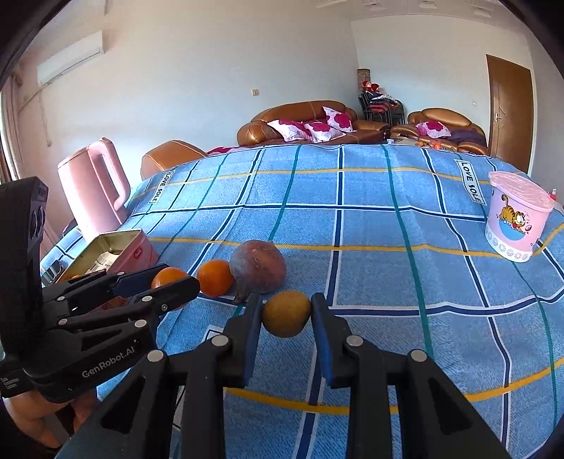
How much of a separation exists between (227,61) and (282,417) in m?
2.945

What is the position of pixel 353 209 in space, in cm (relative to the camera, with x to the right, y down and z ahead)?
(9.0, -4.3, 27.1)

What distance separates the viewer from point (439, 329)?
0.122 metres

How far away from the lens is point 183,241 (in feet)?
0.930

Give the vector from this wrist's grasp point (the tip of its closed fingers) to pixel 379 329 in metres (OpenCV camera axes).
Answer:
(0.070, 0.028, 0.011)

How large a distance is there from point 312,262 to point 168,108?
96.31 inches

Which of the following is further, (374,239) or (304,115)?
(304,115)

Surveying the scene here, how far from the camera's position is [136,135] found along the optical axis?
1.635m

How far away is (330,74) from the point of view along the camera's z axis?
2.790 metres

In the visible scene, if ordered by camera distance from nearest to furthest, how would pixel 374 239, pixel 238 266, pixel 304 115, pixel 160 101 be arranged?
pixel 238 266 → pixel 374 239 → pixel 160 101 → pixel 304 115

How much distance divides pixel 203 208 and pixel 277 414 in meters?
0.319

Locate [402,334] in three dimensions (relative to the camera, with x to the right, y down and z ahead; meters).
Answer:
(0.086, 0.067, 0.131)

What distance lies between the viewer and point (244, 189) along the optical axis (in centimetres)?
34.6

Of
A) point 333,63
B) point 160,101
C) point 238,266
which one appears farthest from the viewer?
point 333,63

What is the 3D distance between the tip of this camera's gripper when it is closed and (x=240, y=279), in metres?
0.059

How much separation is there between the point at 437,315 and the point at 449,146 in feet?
9.428

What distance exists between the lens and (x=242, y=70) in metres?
2.015

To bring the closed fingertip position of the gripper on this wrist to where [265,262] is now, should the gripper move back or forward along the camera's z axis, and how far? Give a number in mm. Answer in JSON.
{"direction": "forward", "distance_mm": 43}

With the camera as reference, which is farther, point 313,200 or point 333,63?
point 333,63

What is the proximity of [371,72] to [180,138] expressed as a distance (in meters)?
3.717

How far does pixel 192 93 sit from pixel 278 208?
2427 millimetres

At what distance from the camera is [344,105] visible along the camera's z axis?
3014mm

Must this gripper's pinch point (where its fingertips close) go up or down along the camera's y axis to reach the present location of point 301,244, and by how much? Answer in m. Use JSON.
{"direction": "up", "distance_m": 0.035}

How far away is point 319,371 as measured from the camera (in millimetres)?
127

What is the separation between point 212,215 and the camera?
12.72 inches

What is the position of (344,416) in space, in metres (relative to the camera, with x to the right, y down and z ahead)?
(0.037, 0.106, 0.097)

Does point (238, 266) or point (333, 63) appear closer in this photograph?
point (238, 266)
